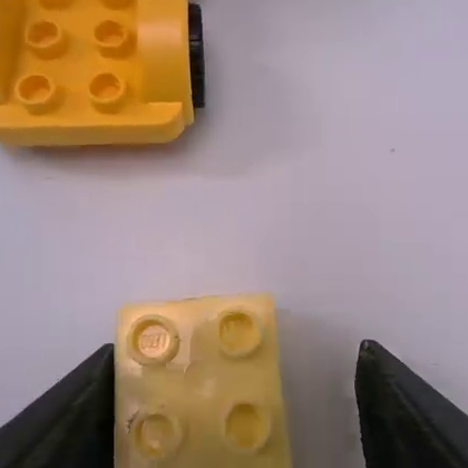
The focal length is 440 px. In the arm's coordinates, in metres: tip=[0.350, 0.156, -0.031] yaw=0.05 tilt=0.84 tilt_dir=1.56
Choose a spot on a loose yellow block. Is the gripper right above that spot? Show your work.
Loose yellow block: at (198, 380)
Spot straight below the gripper: (241, 367)
Offset right in the image ≈ -0.008 m
Offset up in the image ≈ -0.003 m
Image right, in the arm's axes = (cos(yaw), sin(yaw)) = (cos(0.05), sin(0.05)) = (0.999, 0.050)
Image up, in the arm's axes = (-sin(yaw), cos(yaw)) = (-0.050, 0.999)
Move = offset right × image right + offset up × image up = -0.008 × (0.999, 0.050) + (-0.003) × (-0.050, 0.999) = (-0.008, -0.003) m
Goal = tip + move = (0.350, 0.156) + (-0.008, -0.003) = (0.342, 0.153) m
Distance to move = √((-0.008)² + (-0.003)²) = 0.009 m
Lined up (within 0.02 m)? 0.009 < 0.02, so yes
